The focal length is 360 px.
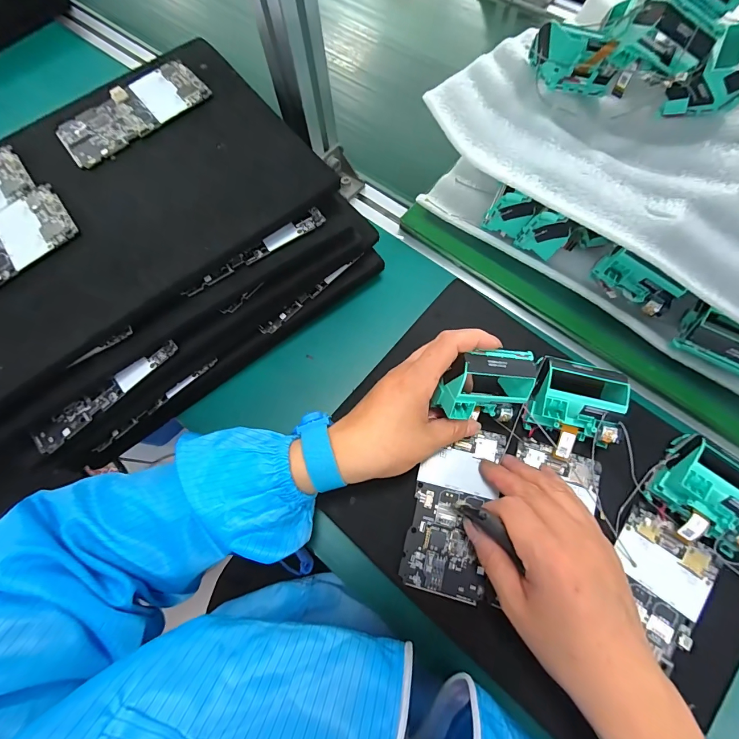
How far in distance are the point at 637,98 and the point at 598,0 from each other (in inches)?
7.21

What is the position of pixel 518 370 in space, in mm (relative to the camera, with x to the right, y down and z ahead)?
(109, 1, 267)

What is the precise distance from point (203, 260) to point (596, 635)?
0.351 meters

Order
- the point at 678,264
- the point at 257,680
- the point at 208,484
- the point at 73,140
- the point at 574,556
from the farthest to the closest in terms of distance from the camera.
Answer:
the point at 73,140
the point at 678,264
the point at 208,484
the point at 574,556
the point at 257,680

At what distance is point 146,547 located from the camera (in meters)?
0.245

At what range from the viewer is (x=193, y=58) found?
351mm

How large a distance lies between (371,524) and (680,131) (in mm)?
448

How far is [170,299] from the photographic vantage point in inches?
11.14

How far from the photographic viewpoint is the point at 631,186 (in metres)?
0.307

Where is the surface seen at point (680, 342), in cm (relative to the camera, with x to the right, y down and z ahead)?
(26.1, -2.3, 30.6)

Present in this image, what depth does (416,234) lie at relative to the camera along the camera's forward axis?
399mm

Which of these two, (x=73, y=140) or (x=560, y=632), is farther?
(x=73, y=140)

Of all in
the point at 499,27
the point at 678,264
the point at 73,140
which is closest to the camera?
the point at 678,264

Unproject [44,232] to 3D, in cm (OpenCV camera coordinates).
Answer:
(-25.8, -10.9, 28.9)

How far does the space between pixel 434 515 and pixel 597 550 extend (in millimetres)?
114

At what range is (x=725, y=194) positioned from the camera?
0.951ft

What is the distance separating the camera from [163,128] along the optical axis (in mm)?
323

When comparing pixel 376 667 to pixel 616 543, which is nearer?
pixel 376 667

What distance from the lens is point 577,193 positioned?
30.4 cm

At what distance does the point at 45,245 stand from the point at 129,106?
0.153 m

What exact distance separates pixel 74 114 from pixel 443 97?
33.3cm

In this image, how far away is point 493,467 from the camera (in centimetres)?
28.6

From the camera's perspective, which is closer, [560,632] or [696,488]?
[560,632]
